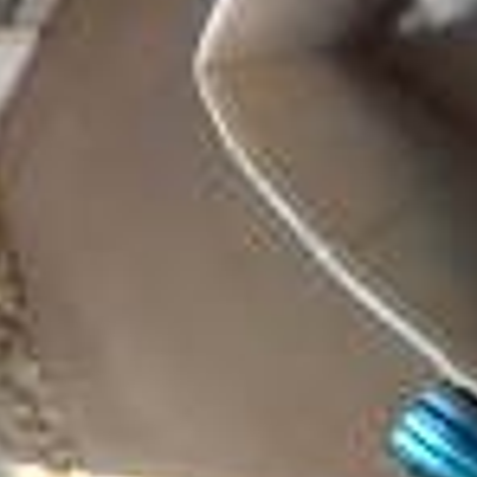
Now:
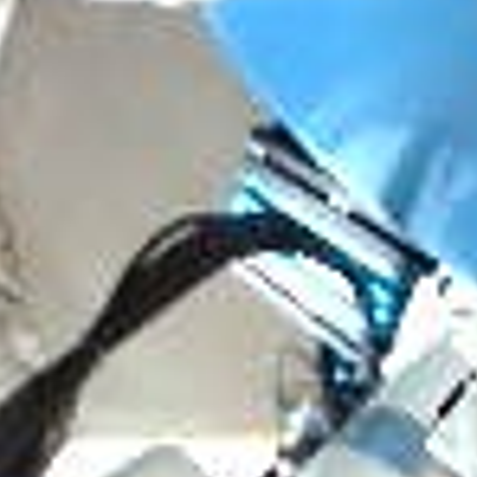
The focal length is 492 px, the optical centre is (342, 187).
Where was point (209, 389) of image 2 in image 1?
[218, 445]
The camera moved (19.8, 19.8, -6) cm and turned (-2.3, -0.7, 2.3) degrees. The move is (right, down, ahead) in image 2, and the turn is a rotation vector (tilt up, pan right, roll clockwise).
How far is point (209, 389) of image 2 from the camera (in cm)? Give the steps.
Match in image 1: (218, 445)
Lens distortion: too large to triangulate
Estimated depth ≈ 228.3 cm
